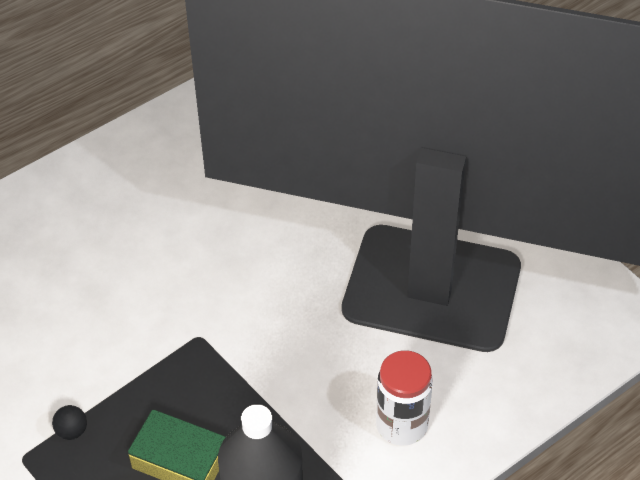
Prompt: Hey, which is nearer the camera, the monitor at <430, 139> or point <91, 11>?
Response: monitor at <430, 139>

Prompt: What distance separates the ball at <69, 422> from the camera (cm)?
Response: 169

Prompt: Which is the closer of the two, the jar at <403, 397> or point <375, 259>?
Response: jar at <403, 397>

Prompt: From the camera, how far is the sponge at <175, 449> (cm)?
Response: 166

Prompt: Give me the depth of point <44, 42>. I need it in cm.
Response: 307

Prompt: Based on this photo, what's the distance between point <472, 126> and the ball at <69, 422> (cm)?
Response: 61

Prompt: farther from camera: point <190, 149> than point <438, 83>?
Response: yep

